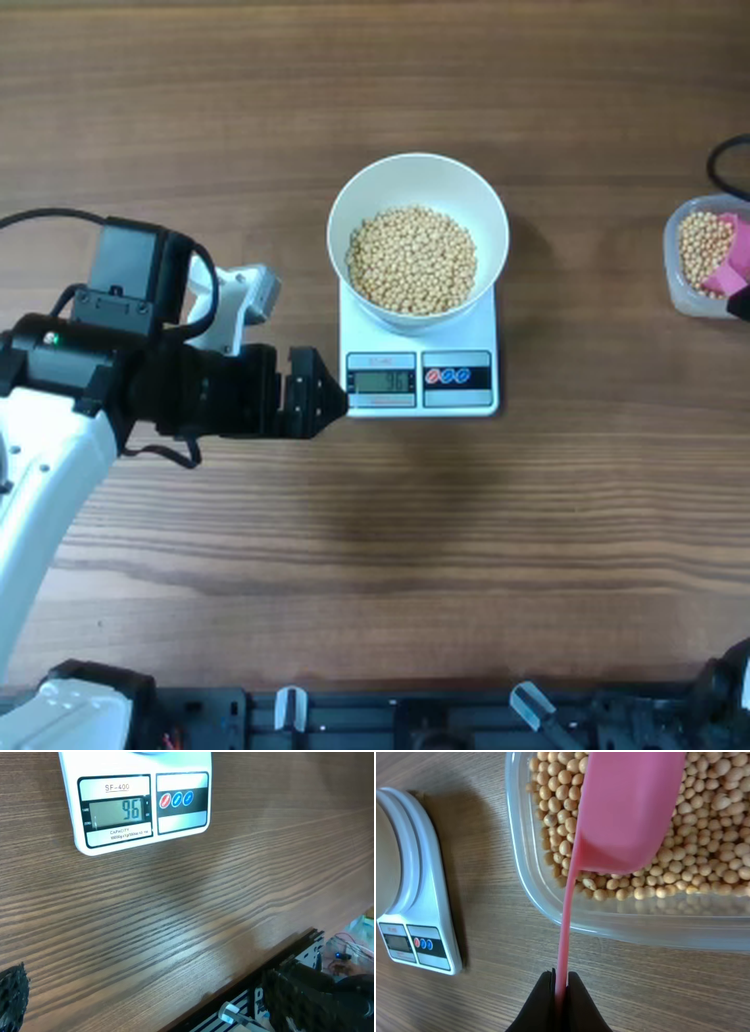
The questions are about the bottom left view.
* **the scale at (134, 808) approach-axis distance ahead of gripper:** 16.1 cm
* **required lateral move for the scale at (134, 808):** left
